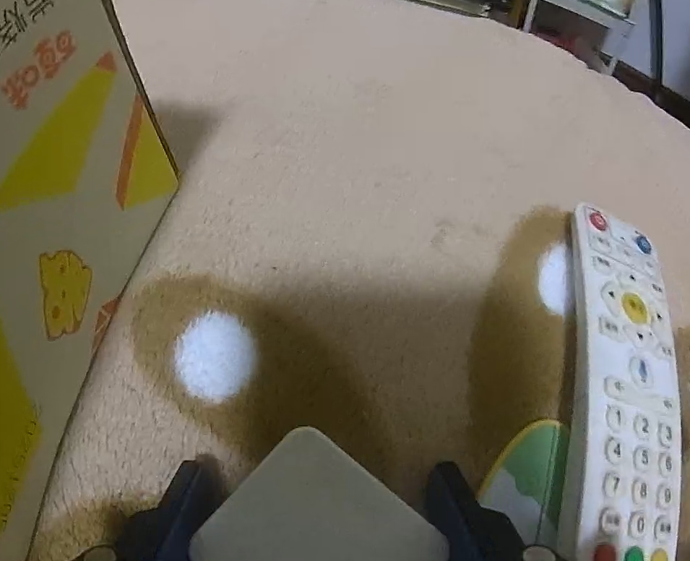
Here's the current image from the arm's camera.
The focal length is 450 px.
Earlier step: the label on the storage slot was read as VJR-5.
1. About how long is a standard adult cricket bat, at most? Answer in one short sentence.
A cricket bat can be at most about 96.5 cm long.
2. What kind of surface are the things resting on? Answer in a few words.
A soft, fuzzy beige blanket
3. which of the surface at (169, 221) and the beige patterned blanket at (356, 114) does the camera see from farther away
The beige patterned blanket at (356, 114) is more distant.
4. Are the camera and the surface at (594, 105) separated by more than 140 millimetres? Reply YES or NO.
YES
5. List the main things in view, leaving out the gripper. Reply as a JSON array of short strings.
["white remote control", "box with yellow and orange print", "green and white object with a yellow edge", "beige blanket with brown and white spots"]
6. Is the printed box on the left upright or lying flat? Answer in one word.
Upright
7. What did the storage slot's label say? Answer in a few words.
It said VJR-5.
